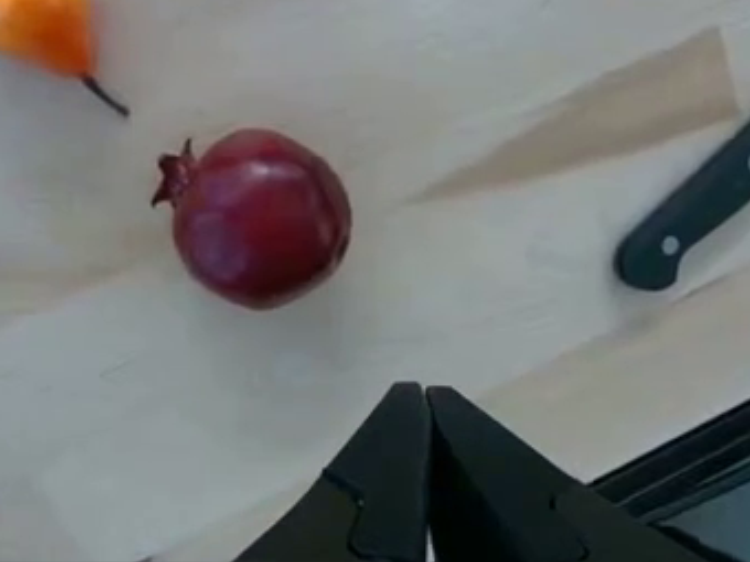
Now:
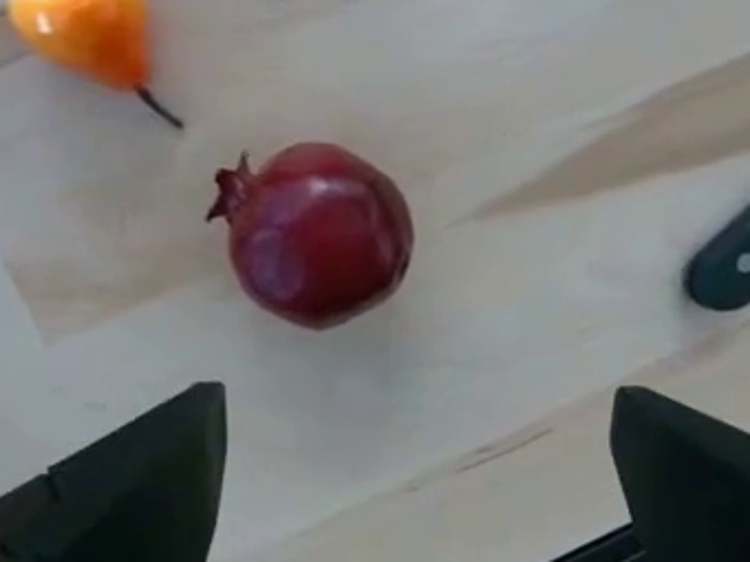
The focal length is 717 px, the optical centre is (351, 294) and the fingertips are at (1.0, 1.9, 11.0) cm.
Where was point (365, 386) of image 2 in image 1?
[307, 365]
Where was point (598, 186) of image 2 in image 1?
[533, 171]
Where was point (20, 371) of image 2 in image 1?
out of view
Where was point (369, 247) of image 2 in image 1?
[308, 230]
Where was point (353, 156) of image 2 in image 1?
[292, 142]
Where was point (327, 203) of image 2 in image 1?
[267, 187]
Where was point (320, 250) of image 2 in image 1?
[261, 232]
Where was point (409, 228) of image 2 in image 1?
[346, 211]
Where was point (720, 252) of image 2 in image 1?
[646, 235]
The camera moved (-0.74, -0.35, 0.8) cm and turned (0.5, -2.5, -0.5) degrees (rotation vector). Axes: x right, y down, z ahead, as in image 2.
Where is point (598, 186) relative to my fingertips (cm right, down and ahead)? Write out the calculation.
Same point in image 1: (533, 171)
Lens distortion: small
With the camera's turn undone = (533, 171) rotated by (-0.5, 2.5, 0.5) degrees = (567, 178)
Shift in x = 567 - 598 = -31 px
Pixels from centre = 567 - 351 = 216 px
Depth = (focal length * move right - pixels from centre * move ahead) / shift = (717 * (-0.74) - 216 * 0.8) / (-31) = (-530.58 - 172.8) / (-31) = -703.38 / (-31) = 22.7 cm
Right of the camera = (x - centre x) * depth / focal length = (598 - 351) * 22.7 / 717 = 7.8 cm
Down from the camera = (y - centre y) * depth / focal length = (186 - 294) * 22.7 / 717 = -3.4 cm
From the fingertips = (right, down, depth) - fingertips = (7.8, -3.4, 22.7) - (1.0, 1.9, 11.0) = (6.8, -5.3, 11.7) cm
Is that point where the fingertips would close? no
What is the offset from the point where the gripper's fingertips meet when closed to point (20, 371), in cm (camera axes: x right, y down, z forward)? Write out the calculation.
Same point in image 1: out of view, so can't triangulate
Depth by eye: about 21.3 cm
Right of the camera = (x - centre x) * depth / focal length = (20 - 351) * 21.3 / 717 = -9.8 cm
Down from the camera = (y - centre y) * depth / focal length = (371 - 294) * 21.3 / 717 = 2.3 cm
From the fingertips = (right, down, depth) - fingertips = (-9.8, 2.3, 21.3) - (1.0, 1.9, 11.0) = (-10.8, 0.4, 10.3) cm
Is that point where the fingertips would close? no
